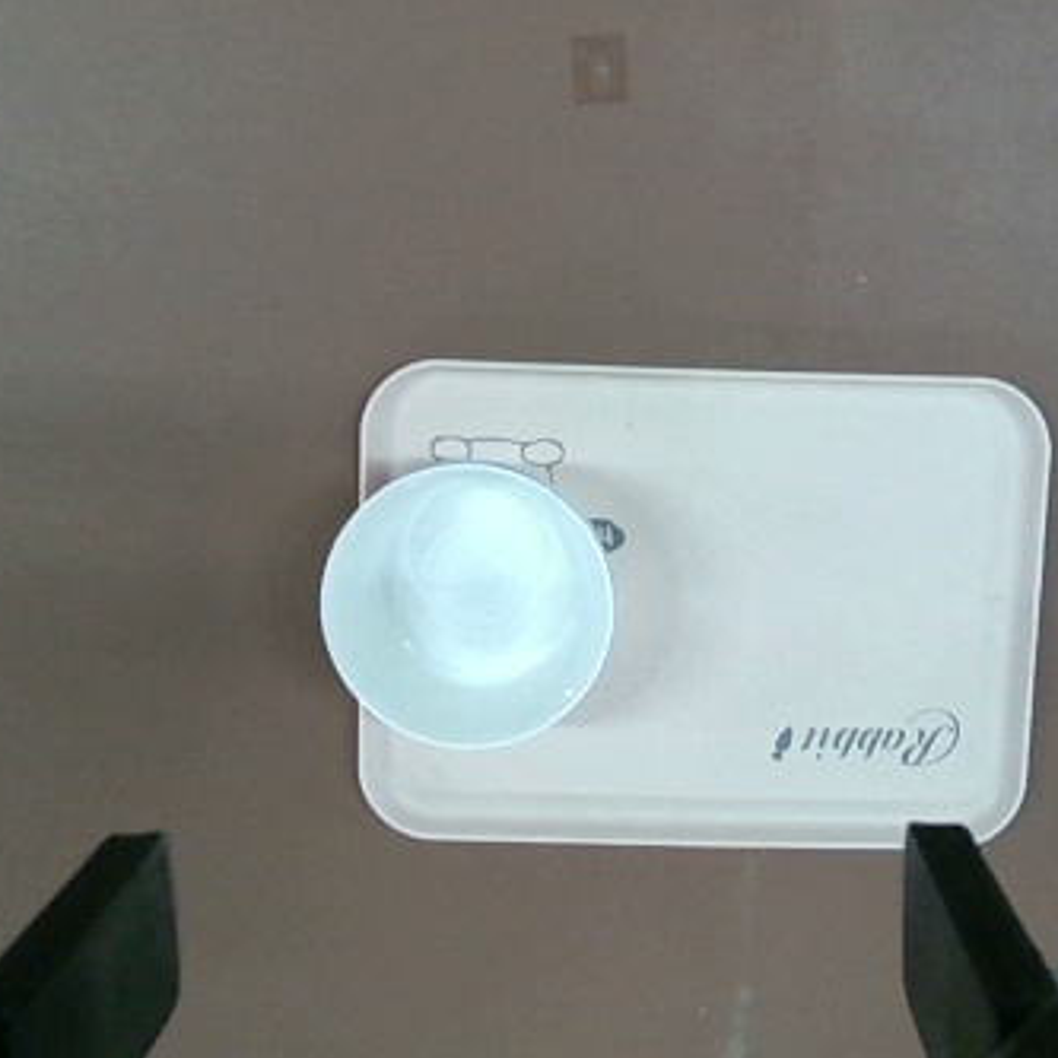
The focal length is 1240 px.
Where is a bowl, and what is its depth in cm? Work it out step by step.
Location: (465, 598)
Endpoints: (319, 606), (611, 606)
Span in the image = 611 - 319 = 292 px
Real span ≈ 12.0 cm
Distance from the camera = focal length * real span / span in the image = 1240 * 12.0 / 292 = 51.0 cm
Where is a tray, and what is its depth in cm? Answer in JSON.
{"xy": [868, 560], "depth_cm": 56.0}
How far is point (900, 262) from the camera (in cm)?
54.7
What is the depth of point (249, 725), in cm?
56.6
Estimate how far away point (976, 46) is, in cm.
53.7
